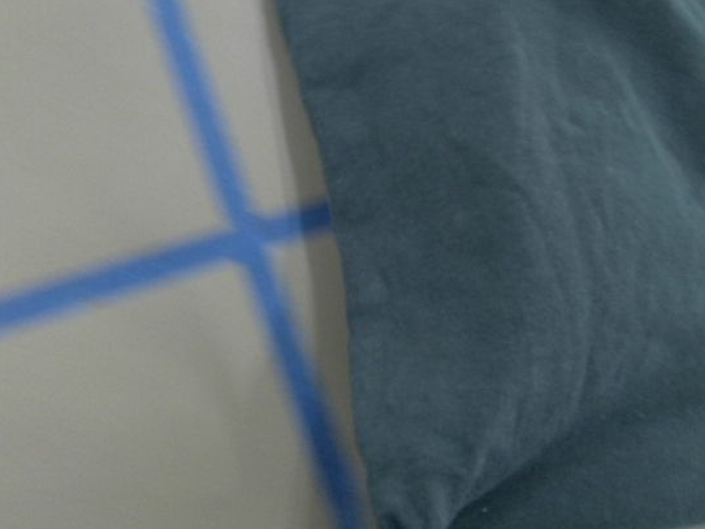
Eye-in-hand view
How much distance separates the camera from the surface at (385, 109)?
Roughly 8.3in
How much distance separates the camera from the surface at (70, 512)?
Roughly 6.8in
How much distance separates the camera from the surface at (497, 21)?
Roughly 8.7in
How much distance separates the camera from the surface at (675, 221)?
Roughly 9.0in
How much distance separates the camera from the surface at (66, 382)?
Roughly 7.0in
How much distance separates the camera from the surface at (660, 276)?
Roughly 8.7in
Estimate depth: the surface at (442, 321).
Roughly 8.0in
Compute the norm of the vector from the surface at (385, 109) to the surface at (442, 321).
Roughly 3.0in
